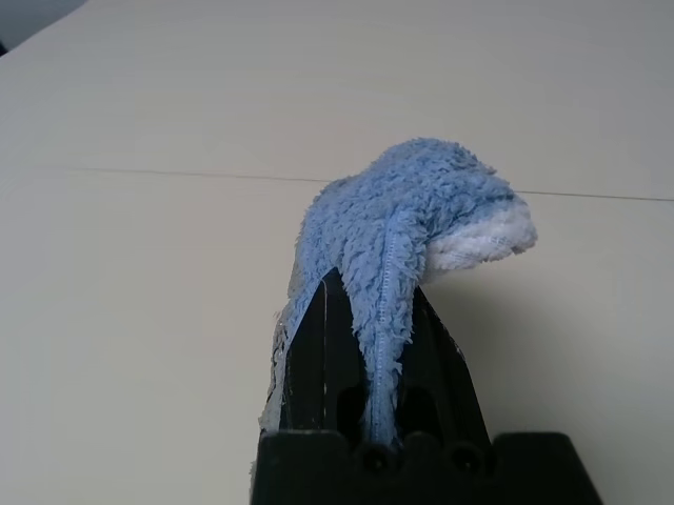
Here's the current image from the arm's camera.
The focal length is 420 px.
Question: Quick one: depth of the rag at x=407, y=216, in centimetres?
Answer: about 9.7 centimetres

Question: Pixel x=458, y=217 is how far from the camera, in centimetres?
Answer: about 10.0 centimetres

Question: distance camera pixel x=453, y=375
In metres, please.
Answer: about 0.084 metres

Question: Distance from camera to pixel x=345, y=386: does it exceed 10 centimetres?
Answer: no

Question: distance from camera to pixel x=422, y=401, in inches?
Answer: about 3.2 inches

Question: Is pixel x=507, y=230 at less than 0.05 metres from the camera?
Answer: no

